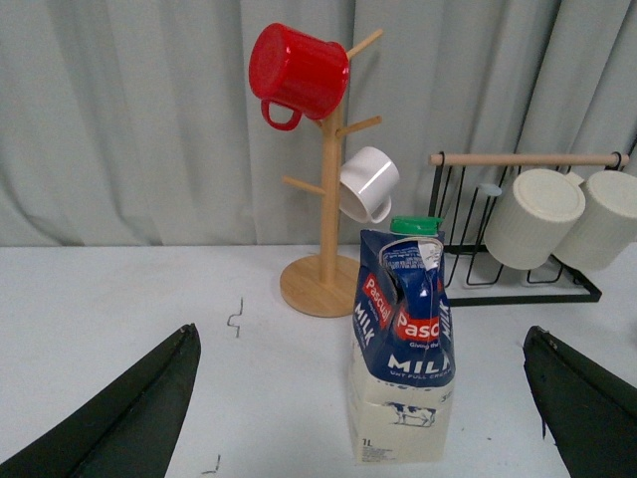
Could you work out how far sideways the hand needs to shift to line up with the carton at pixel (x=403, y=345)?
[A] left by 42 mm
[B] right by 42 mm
[B]
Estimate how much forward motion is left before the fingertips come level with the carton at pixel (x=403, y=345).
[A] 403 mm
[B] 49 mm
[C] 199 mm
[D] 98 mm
[D]
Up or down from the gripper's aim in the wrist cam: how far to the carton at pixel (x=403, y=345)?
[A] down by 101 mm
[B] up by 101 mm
[A]
